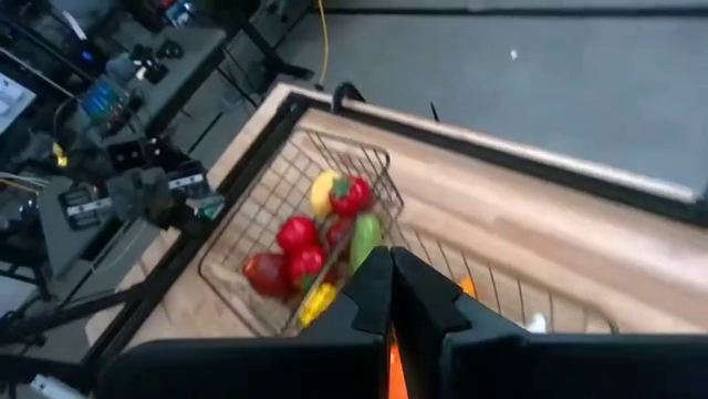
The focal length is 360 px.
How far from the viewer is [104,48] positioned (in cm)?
124.1

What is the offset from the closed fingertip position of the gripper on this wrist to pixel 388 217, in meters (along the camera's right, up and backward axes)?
(0.037, -0.008, -0.472)

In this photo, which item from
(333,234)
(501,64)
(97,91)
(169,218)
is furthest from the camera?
(501,64)

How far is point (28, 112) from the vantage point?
252.6cm

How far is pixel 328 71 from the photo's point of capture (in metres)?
2.629

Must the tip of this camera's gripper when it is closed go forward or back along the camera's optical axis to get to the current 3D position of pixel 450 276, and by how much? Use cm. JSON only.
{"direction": "forward", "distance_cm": 37.5}

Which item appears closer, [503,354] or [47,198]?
[503,354]

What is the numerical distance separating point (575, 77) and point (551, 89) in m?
0.106

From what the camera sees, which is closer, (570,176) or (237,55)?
(570,176)

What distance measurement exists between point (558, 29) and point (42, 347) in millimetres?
2179

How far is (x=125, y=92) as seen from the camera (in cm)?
101.6

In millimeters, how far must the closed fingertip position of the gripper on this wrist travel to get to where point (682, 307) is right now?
403

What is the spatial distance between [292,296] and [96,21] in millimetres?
1241

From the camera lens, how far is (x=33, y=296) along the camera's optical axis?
9.249 ft

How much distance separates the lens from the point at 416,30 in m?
2.326

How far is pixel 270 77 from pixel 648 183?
9.303 feet

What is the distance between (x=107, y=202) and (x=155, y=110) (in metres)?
0.577

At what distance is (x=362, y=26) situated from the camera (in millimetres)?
2708

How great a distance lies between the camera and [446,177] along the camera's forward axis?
0.566 m

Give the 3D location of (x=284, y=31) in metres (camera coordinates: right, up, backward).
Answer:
(-0.660, 1.504, -3.168)

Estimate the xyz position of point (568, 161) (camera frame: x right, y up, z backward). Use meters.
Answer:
(0.276, 0.053, -0.473)

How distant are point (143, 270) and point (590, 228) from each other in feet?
2.978

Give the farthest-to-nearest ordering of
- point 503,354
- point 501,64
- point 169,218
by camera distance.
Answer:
point 501,64
point 169,218
point 503,354

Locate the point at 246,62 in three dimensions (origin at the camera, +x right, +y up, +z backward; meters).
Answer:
(-0.966, 1.183, -3.049)

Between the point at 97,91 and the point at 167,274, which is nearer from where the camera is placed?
the point at 167,274

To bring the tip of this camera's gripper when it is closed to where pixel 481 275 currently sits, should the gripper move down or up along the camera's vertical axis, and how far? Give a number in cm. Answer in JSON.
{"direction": "down", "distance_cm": 7.7}

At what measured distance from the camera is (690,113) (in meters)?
1.240
